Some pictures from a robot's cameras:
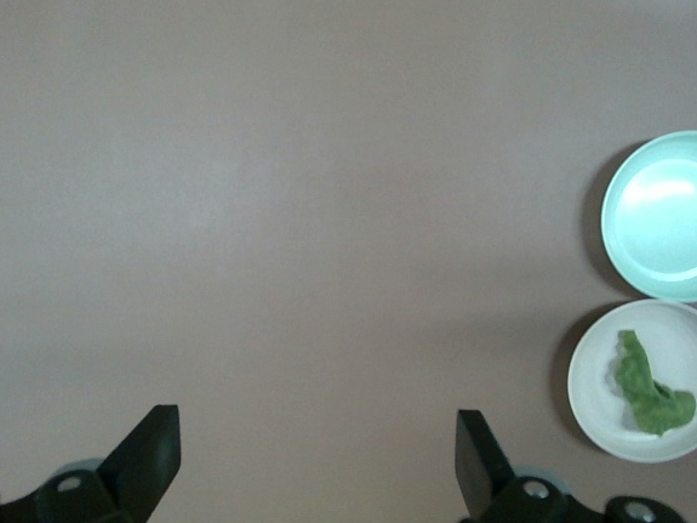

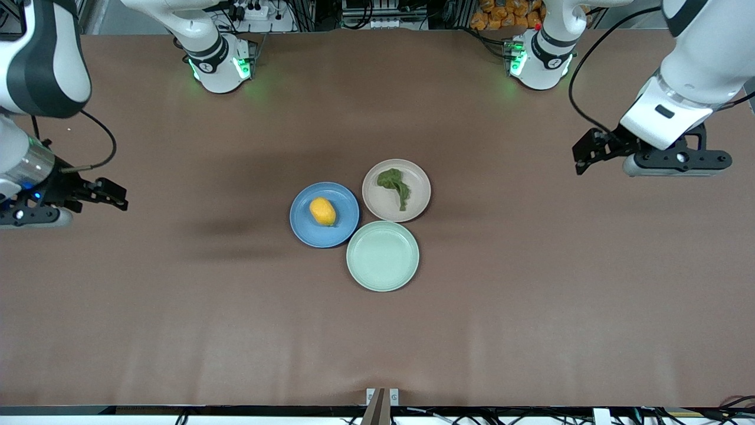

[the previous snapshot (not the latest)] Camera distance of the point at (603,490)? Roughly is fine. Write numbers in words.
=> fifty-nine centimetres
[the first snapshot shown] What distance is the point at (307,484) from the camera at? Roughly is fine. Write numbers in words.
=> sixty centimetres
